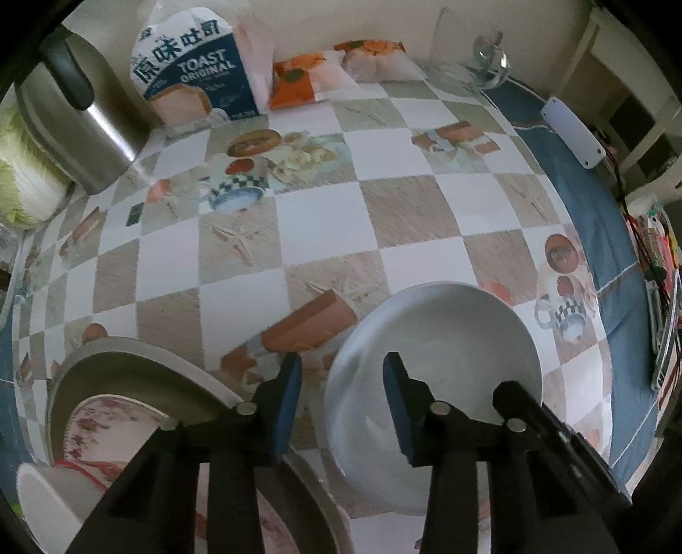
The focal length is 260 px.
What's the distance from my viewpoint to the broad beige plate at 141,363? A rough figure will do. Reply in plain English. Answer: The broad beige plate at 141,363 sits 10 cm from the camera.
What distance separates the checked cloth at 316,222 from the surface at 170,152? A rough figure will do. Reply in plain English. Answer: Measured point to point, the checked cloth at 316,222 and the surface at 170,152 are 20 cm apart.
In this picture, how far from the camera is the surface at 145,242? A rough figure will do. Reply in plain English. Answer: The photo places the surface at 145,242 at a depth of 18 cm.
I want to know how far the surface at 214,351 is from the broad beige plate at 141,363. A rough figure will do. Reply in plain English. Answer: The segment joining the surface at 214,351 and the broad beige plate at 141,363 has a length of 6 cm.
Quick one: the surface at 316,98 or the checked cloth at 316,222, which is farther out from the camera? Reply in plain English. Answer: Comparing how far the checked cloth at 316,222 and the surface at 316,98 are from the camera, the farther is the surface at 316,98.
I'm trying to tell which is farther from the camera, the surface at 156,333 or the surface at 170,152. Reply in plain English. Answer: Looking at the surface at 156,333 and the surface at 170,152, the one further back is the surface at 170,152.
